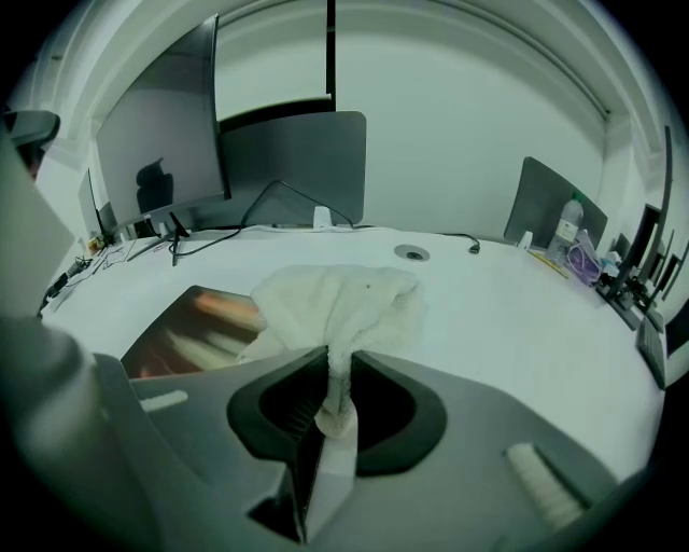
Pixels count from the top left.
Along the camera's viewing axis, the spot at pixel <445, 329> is fifteen centimetres out.
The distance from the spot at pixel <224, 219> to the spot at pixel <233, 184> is eleven centimetres.
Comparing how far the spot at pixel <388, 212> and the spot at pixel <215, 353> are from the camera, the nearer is the spot at pixel <215, 353>.
